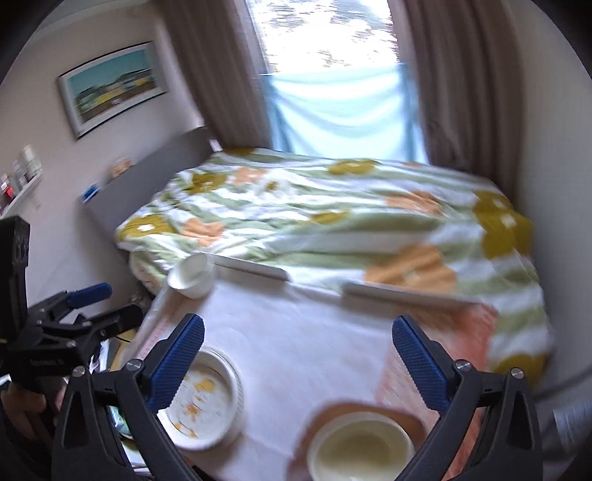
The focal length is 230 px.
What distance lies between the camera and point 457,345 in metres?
0.28

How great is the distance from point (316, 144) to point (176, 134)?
1.06m

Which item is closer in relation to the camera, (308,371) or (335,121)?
(308,371)

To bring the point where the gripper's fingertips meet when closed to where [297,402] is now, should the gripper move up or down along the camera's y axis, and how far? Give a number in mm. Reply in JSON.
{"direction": "down", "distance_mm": 188}

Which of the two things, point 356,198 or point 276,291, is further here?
point 356,198

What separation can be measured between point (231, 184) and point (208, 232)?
39.2 centimetres

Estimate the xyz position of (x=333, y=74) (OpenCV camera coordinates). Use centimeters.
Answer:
(23.8, -112.6, 110.3)

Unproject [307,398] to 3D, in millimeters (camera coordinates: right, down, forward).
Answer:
(17, 219, 291)

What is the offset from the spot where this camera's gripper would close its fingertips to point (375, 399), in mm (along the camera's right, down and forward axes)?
(113, 176, 136)

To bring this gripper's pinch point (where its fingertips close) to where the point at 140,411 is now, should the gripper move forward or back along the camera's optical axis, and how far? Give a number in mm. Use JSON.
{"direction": "back", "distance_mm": 85}

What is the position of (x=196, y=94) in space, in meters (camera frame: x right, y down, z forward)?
(-0.768, -1.211, 1.321)

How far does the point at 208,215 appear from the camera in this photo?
1112 mm

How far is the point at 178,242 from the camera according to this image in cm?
91.7

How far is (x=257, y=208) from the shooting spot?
42.51 inches

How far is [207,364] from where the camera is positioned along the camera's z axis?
1.096 feet

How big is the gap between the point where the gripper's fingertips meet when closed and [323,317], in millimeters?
278

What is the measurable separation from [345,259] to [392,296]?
0.36 meters

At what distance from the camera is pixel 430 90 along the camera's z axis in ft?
2.73

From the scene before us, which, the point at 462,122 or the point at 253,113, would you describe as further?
the point at 253,113

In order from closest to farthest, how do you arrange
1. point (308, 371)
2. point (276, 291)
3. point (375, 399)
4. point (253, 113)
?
point (375, 399), point (308, 371), point (276, 291), point (253, 113)

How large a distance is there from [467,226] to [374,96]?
1.01 meters

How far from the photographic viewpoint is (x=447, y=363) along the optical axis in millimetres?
68

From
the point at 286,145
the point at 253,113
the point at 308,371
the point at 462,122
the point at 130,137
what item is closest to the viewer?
the point at 308,371

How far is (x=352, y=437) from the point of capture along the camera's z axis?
0.20 meters

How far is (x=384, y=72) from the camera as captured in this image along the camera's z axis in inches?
38.07

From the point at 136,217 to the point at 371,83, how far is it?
1581 millimetres

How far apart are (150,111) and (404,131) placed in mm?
1730
